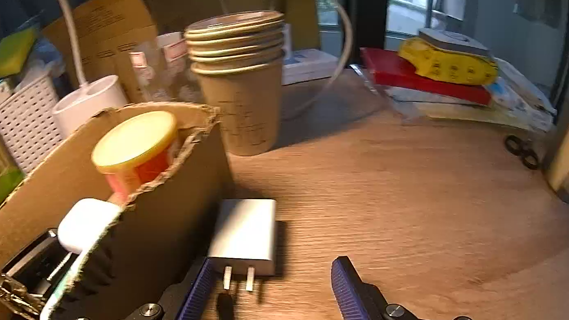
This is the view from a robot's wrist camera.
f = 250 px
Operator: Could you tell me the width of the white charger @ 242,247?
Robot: 1.4 inches
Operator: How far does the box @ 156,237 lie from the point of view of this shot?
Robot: 4.3 inches
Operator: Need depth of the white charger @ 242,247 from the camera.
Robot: 5.2 inches
